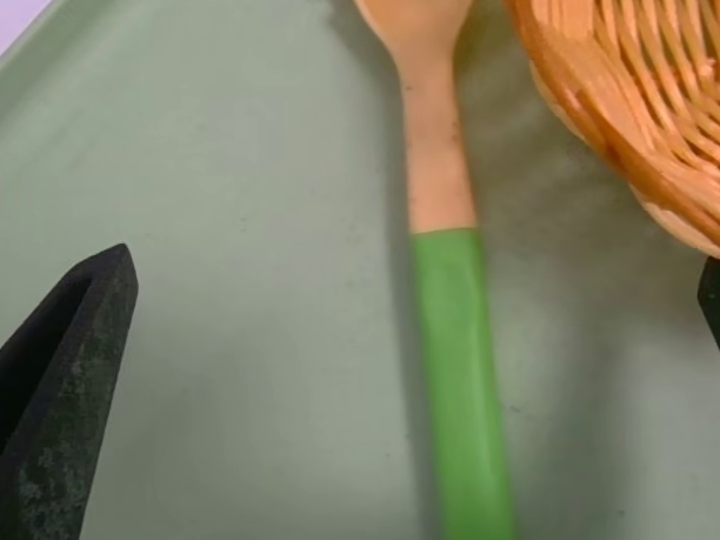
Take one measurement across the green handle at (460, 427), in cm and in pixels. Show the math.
Real size ≈ 1.4 cm
Edges: (431, 430), (502, 423)
Apparent size = √((502 - 431)² + (430 - 423)²) = 71 px
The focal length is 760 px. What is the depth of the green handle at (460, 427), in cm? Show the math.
Distance from the camera = focal length · real size / apparent size = 760 · 1.4 / 71 = 15.0 cm
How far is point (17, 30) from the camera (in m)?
0.200
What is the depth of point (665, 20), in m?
0.145
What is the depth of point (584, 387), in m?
0.156
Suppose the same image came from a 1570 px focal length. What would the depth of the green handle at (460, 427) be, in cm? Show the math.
Distance from the camera = focal length · real size / apparent size = 1570 · 1.4 / 71 = 31.0 cm
